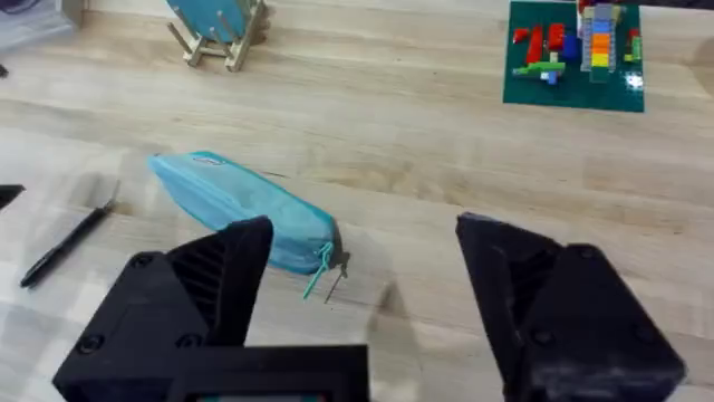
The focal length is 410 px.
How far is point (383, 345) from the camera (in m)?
0.430
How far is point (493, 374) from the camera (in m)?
0.406
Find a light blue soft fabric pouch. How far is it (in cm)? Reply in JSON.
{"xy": [224, 194], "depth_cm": 42.1}
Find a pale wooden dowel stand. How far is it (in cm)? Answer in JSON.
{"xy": [196, 49], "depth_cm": 59.1}
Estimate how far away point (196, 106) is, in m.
0.575
